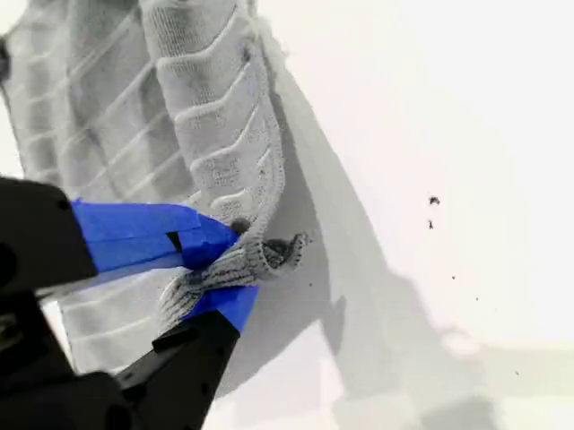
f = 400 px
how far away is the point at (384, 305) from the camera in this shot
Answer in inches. 6.8 in
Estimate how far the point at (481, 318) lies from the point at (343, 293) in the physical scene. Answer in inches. 2.2 in
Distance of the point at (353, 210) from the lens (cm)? 17.4 cm
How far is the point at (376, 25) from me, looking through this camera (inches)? 6.2 in
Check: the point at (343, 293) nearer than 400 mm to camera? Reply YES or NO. YES
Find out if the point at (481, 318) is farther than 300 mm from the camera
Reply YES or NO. NO
